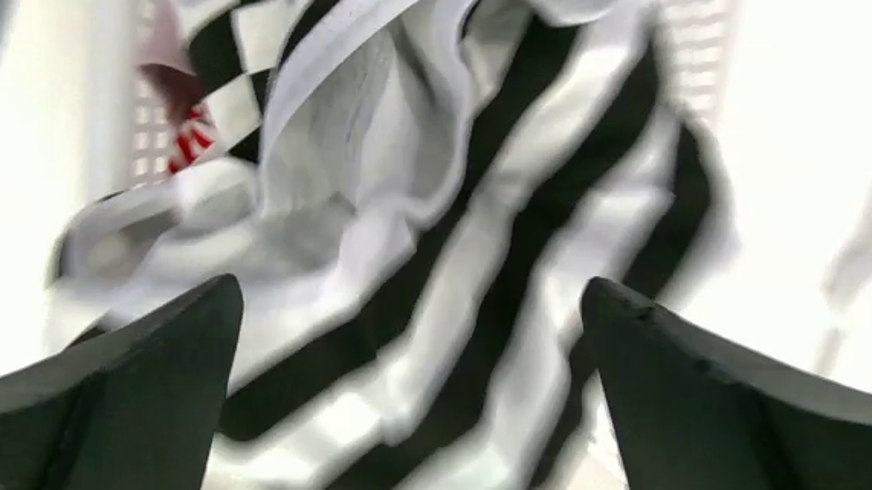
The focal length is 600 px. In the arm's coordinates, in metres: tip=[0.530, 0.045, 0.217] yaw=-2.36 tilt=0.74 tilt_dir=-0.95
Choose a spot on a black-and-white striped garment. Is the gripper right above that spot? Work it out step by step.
Black-and-white striped garment: at (478, 148)
Going straight down, the gripper lands at: (401, 254)
Error right in the picture ≈ 0.026 m
Error up in the picture ≈ 0.032 m
Picture right, in the arm's axes = (cos(yaw), sin(yaw)) = (cos(-2.36), sin(-2.36)) = (-0.710, -0.704)
Picture up, in the arm's axes = (-sin(yaw), cos(yaw)) = (0.704, -0.710)
Move = error right × picture right + error up × picture up = 0.026 × (-0.710, -0.704) + 0.032 × (0.704, -0.710) = (0.004, -0.041) m
New position = tip + move = (0.530, 0.045) + (0.004, -0.041) = (0.534, 0.004) m
Distance to move = √(0.004² + (-0.041)²) = 0.041 m
Lined up (within 0.02 m)? 0.041 ≥ 0.02, so no
